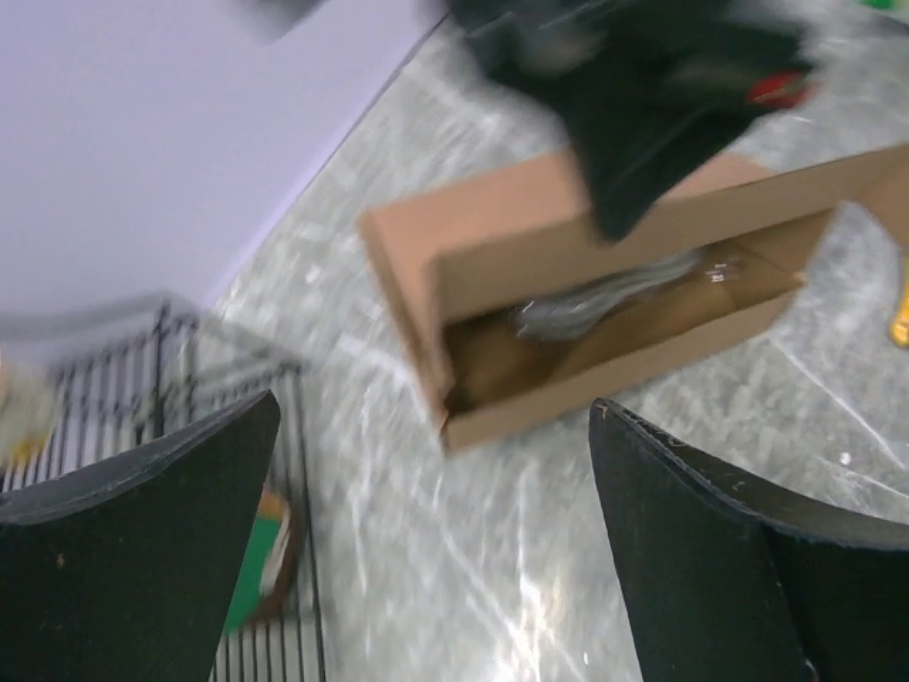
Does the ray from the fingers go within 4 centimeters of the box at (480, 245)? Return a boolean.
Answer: True
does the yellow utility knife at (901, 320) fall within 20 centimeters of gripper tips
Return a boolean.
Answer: False
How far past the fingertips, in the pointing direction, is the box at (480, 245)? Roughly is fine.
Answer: 9 centimeters.
